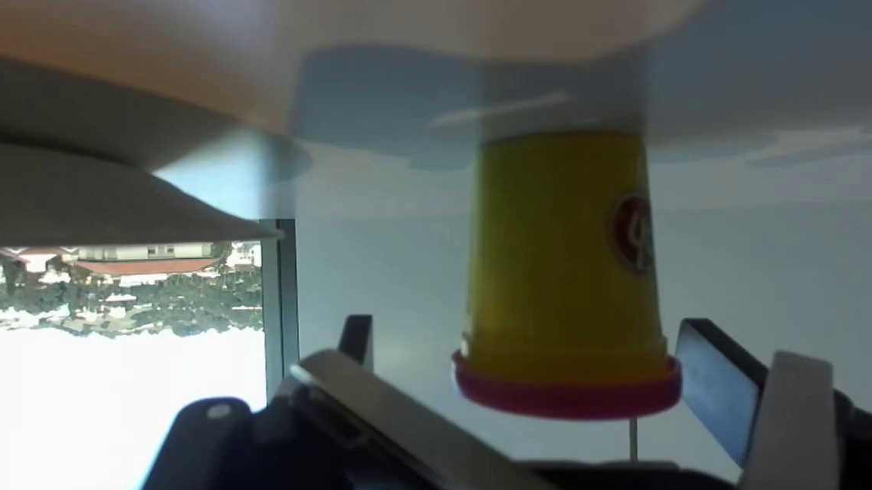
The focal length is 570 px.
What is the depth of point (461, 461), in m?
0.08
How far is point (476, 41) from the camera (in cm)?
6.6
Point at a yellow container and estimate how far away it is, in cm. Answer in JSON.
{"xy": [562, 357], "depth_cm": 11.9}
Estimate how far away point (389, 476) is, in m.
0.09
